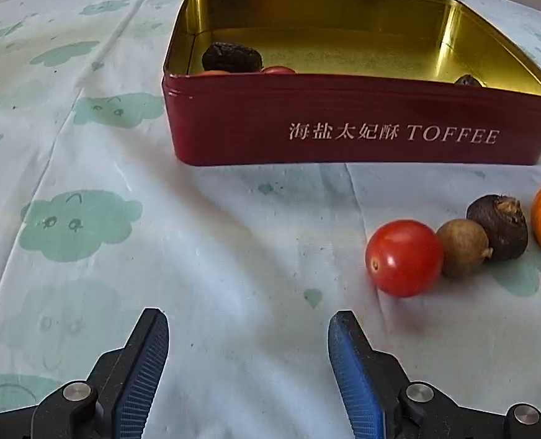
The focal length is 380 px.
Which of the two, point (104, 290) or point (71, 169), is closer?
point (104, 290)

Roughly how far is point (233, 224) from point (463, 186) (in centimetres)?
12.6

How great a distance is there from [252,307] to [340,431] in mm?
58

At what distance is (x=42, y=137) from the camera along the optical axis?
0.21 m

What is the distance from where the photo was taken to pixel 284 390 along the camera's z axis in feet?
0.40

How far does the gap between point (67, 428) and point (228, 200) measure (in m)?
0.13

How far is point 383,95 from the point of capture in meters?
0.17

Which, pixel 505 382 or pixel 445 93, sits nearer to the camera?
pixel 505 382

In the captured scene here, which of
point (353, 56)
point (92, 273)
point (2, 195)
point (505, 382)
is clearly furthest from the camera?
point (353, 56)

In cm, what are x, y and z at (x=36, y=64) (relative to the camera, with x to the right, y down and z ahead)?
(-21.1, -14.3, 28.0)

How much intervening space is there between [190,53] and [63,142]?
120mm

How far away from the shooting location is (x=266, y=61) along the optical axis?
0.878 ft

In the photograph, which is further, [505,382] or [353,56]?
[353,56]

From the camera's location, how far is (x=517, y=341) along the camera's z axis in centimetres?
13.4

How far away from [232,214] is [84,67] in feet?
0.67

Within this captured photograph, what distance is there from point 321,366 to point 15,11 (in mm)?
596

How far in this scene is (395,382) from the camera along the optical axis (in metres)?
0.08

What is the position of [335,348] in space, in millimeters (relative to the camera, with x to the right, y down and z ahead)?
(21, 40, 114)

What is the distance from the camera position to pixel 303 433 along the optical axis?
11.3cm

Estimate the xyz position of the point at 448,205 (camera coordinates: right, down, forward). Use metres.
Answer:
(0.092, -0.007, 0.181)

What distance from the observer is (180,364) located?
12.8 centimetres

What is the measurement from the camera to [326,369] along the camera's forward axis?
0.420 feet

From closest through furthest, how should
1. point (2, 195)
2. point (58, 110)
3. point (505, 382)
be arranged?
point (505, 382)
point (2, 195)
point (58, 110)
